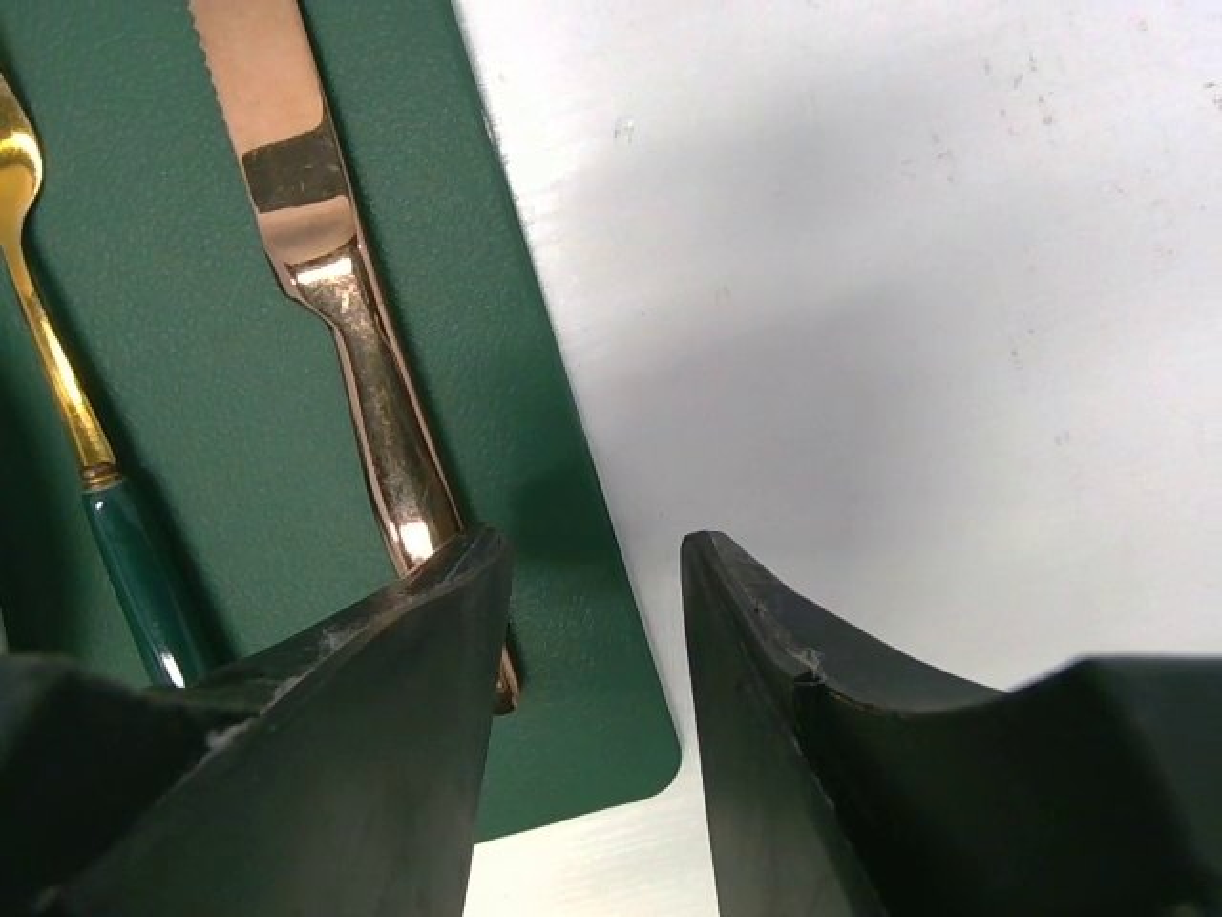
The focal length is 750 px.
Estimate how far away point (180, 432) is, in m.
0.16
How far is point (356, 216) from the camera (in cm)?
14.2
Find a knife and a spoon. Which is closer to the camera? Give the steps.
Knife: pixel (256, 39), depth ≈ 13.4 cm
Spoon: pixel (149, 593), depth ≈ 15.7 cm
Compare the depths: 13.4 < 15.7
Closer: knife
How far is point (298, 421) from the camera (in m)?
0.16
